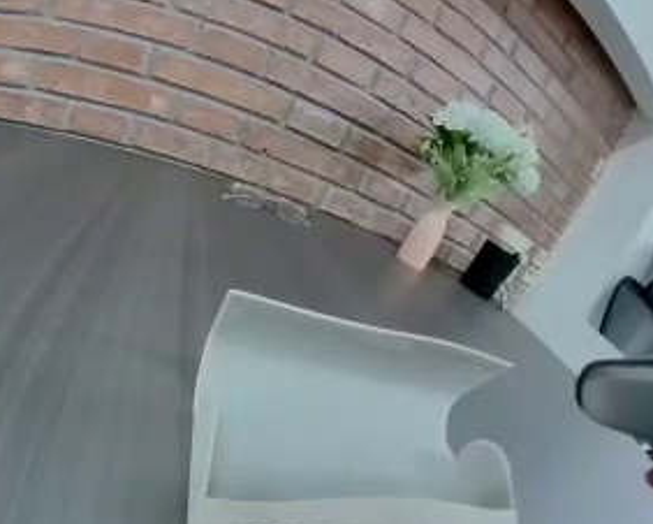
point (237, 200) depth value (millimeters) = 502
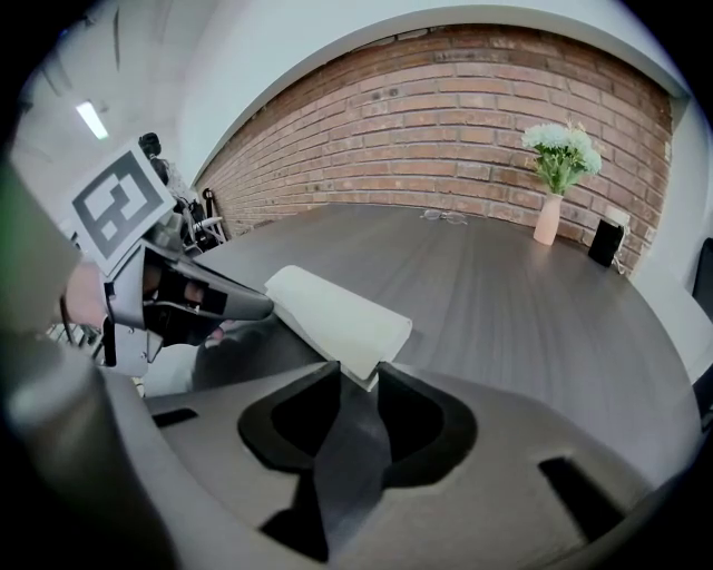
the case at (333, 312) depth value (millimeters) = 139
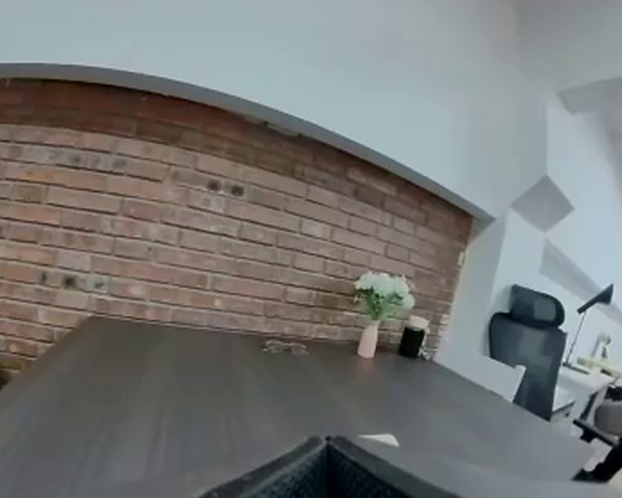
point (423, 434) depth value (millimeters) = 419
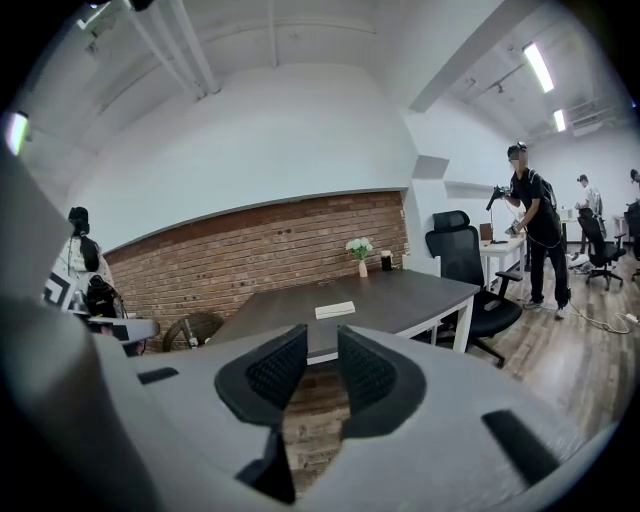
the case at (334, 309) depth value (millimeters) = 604
